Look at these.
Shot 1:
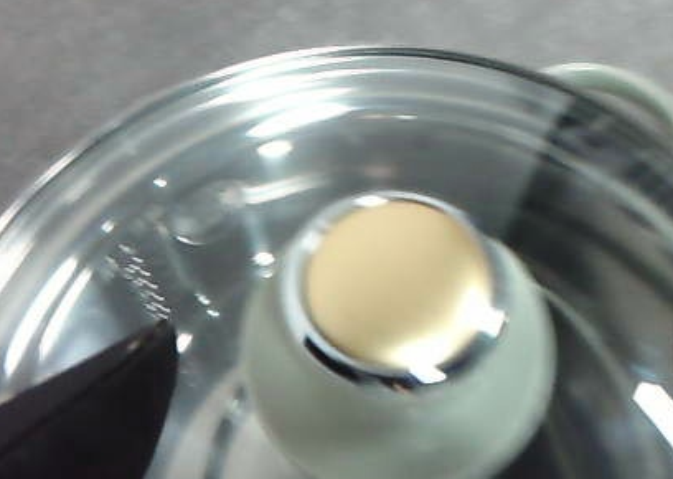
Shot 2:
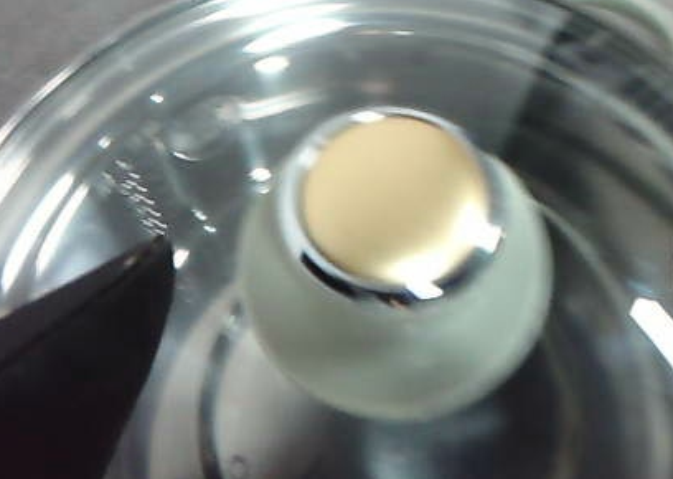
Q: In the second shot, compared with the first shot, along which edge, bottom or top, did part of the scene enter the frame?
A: bottom
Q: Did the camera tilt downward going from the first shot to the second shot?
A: yes
